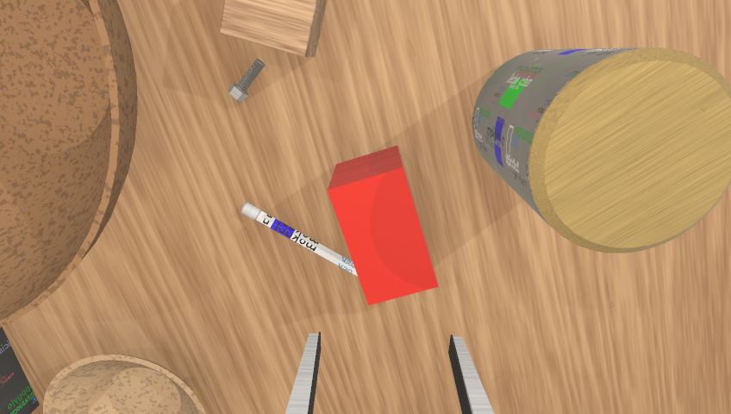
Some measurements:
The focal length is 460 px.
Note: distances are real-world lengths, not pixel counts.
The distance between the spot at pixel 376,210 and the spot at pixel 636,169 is 4.4 in.
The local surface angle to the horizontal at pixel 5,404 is 90 degrees.
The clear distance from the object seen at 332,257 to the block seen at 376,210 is 0.2 in.
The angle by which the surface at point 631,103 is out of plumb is 90 degrees.
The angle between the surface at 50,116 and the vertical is 90 degrees.
